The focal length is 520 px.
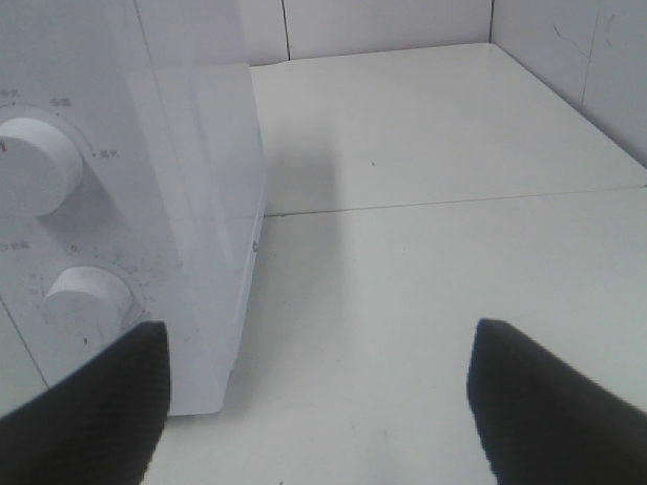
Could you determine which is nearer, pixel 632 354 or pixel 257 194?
pixel 632 354

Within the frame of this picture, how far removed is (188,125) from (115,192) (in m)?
0.064

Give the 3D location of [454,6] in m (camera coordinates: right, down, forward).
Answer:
(0.244, -0.441, 0.974)

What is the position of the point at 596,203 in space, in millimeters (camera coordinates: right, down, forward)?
(264, -39, 515)

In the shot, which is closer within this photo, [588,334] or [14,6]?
[14,6]

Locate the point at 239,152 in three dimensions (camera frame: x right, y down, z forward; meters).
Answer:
(-0.066, -0.071, 0.408)

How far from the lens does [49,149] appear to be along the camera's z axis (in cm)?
20.0

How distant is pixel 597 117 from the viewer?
651mm

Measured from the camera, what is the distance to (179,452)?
0.307m

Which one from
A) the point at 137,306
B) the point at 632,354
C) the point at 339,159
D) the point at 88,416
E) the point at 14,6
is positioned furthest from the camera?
the point at 339,159

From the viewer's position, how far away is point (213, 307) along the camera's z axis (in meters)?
0.297

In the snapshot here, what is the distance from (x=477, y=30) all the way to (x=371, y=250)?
0.711 m

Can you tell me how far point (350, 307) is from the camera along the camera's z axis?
406 millimetres

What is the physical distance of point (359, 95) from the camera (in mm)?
830

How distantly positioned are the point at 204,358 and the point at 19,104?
150mm

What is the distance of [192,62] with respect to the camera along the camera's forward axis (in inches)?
11.42

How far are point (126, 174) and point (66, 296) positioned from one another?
6.3 centimetres

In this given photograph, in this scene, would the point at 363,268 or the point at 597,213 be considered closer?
the point at 363,268

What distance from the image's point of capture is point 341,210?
20.83 inches

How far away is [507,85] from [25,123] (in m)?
0.761

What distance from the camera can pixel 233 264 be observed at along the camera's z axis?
0.354 metres

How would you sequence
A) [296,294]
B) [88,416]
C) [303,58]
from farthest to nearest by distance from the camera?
[303,58], [296,294], [88,416]

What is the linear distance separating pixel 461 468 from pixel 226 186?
0.723ft
